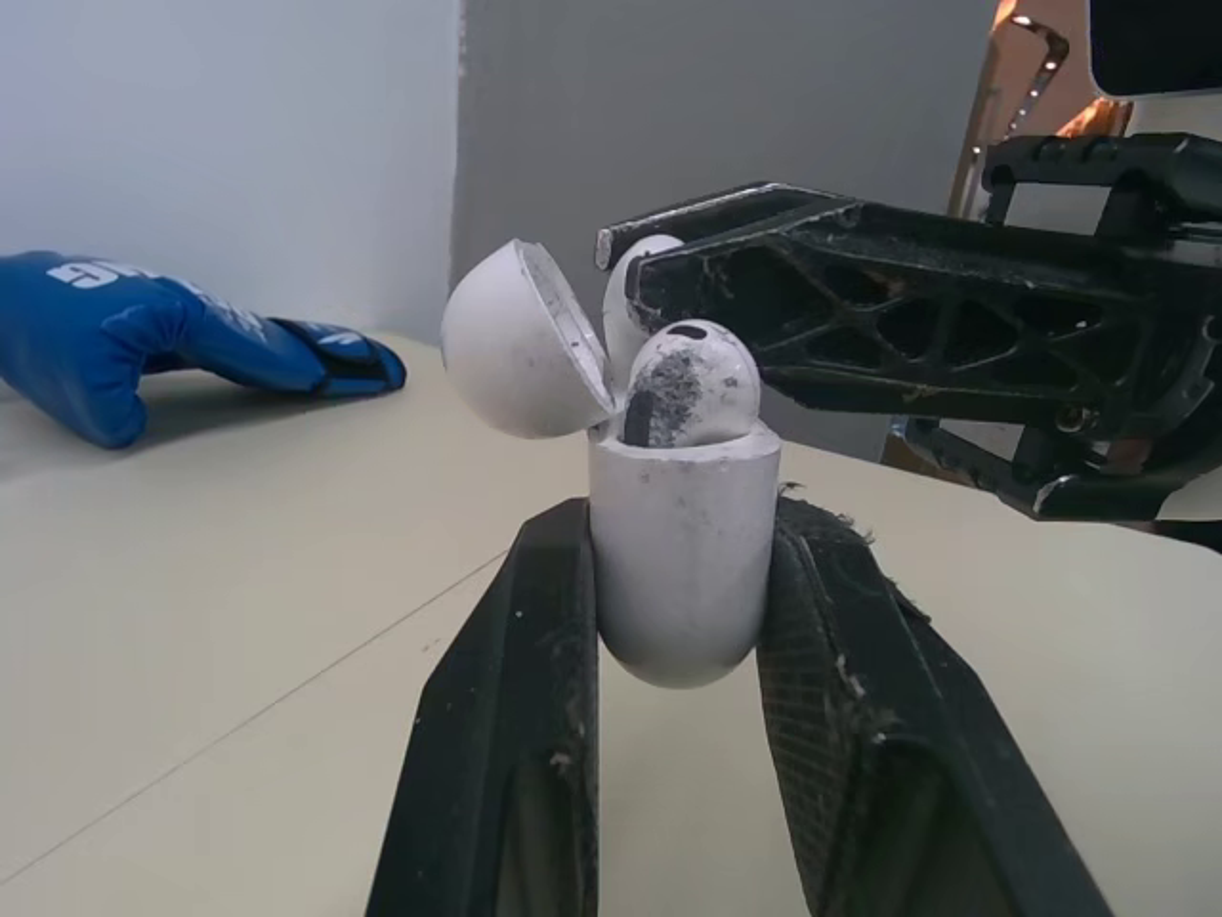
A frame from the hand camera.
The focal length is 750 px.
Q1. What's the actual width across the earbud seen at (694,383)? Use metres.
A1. 0.014 metres.

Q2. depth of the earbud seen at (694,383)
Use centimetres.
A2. 7.3 centimetres.

